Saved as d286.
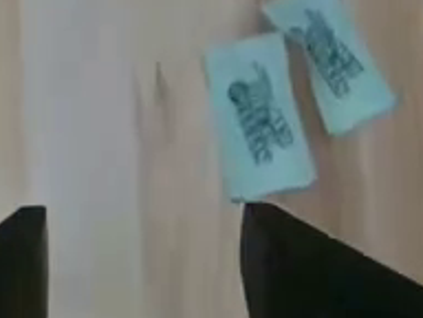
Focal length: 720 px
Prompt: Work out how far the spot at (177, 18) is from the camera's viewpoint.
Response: 291 millimeters

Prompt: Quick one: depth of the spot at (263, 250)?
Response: 97 millimeters

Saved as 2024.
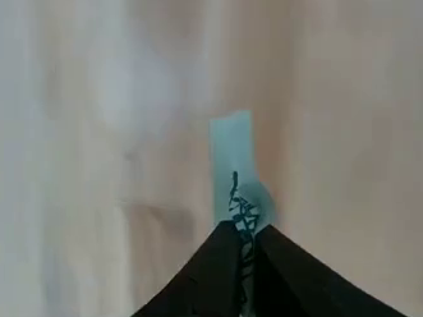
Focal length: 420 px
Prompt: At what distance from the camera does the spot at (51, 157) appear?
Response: 220 millimeters

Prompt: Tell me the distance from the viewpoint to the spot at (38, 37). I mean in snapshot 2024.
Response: 210 millimeters

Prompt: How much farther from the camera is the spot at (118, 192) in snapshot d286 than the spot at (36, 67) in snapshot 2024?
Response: 69 millimeters

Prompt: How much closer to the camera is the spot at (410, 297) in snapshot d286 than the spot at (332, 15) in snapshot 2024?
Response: 109 millimeters

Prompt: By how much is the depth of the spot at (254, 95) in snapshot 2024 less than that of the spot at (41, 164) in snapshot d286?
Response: 81 millimeters

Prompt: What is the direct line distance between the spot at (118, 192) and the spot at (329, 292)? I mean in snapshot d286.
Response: 208 millimeters

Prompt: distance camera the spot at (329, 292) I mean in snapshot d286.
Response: 80 millimeters

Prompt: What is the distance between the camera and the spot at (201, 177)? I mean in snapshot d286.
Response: 286 millimeters

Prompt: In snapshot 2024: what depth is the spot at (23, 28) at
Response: 210 millimeters

